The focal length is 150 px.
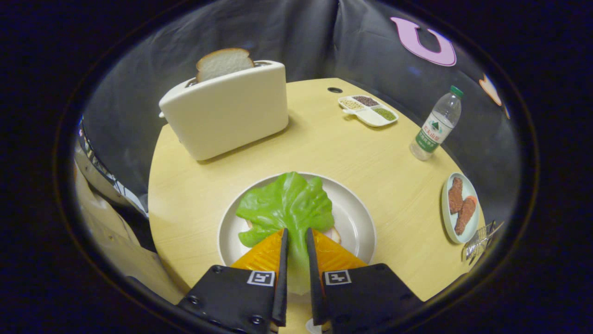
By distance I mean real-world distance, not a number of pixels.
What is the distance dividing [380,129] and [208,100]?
37.9cm

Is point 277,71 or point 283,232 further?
point 277,71

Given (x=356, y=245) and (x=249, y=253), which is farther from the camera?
(x=356, y=245)

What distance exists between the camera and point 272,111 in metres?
0.25

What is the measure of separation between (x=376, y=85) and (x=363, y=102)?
0.865ft

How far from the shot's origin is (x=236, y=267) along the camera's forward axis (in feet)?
0.24

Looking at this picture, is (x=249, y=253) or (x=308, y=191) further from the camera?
(x=308, y=191)

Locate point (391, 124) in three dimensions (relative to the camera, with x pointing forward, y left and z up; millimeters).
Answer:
(352, -257, 156)

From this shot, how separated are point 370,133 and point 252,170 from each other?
0.918 feet

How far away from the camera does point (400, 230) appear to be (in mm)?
196

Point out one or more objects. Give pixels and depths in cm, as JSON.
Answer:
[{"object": "plate", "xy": [356, 218], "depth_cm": 19.2}, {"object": "toaster", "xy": [227, 113], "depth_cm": 20.3}, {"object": "bread", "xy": [334, 234], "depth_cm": 16.9}]

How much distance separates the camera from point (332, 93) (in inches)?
17.58

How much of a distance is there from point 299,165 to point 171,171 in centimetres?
28.9

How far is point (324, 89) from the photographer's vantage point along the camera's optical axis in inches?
18.43

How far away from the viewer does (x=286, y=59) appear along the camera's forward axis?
53.2 centimetres

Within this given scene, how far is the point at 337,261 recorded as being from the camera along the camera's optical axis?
0.09 meters

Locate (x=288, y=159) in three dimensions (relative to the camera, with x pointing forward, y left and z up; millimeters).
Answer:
(276, 21, 28)

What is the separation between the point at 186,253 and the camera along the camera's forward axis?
6.26 inches
